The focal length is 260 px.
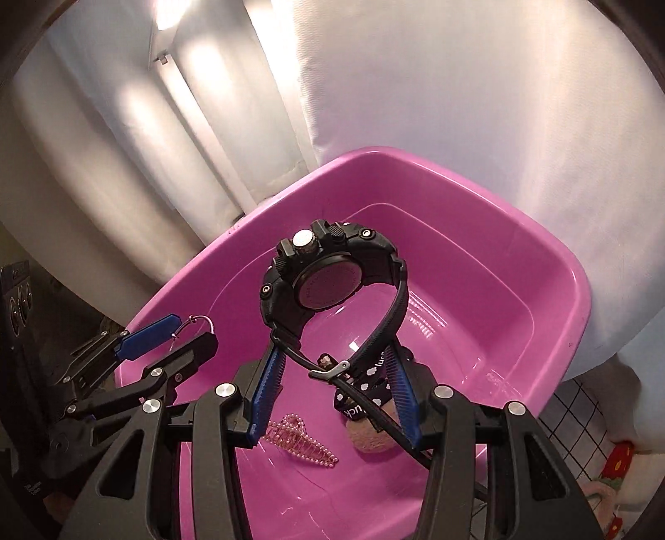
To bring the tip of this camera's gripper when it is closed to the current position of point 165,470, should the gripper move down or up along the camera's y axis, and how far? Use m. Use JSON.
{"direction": "down", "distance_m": 0.018}

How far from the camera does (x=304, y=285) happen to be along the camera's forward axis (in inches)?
4.16

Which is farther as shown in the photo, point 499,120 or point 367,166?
point 367,166

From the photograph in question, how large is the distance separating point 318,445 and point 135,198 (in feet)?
1.64

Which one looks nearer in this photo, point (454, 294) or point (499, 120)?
point (499, 120)

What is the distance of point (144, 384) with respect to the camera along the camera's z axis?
94 mm

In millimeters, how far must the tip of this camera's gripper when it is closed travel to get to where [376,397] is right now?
141

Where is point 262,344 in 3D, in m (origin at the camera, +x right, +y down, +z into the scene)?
(-0.094, 0.079, 0.318)

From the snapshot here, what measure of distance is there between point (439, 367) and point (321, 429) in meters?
0.16

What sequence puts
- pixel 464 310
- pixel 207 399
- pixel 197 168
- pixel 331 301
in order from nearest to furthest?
pixel 207 399, pixel 331 301, pixel 464 310, pixel 197 168

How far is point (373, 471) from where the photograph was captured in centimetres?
23.4

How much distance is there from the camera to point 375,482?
226mm

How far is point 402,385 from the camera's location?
0.09 m

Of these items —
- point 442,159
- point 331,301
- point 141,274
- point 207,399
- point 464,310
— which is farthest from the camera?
point 141,274

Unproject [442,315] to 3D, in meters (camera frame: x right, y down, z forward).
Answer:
(0.138, 0.041, 0.307)

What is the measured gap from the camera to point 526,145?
130mm

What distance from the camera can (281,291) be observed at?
0.11m

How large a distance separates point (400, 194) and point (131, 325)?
0.991ft

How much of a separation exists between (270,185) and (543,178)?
1.538 feet

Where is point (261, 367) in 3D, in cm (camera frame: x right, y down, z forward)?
(-2.8, 3.2, 9.2)

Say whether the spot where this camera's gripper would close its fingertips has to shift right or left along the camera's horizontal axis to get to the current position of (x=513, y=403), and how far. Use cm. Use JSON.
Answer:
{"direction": "right", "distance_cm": 6.0}

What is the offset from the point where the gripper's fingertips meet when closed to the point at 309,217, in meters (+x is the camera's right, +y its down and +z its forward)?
(-0.026, -0.103, 0.118)

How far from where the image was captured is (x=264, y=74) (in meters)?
0.31

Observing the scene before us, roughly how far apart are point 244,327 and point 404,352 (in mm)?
227

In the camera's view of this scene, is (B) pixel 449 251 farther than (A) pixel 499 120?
Yes

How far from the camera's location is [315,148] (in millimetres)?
235

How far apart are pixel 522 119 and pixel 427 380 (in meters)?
0.19
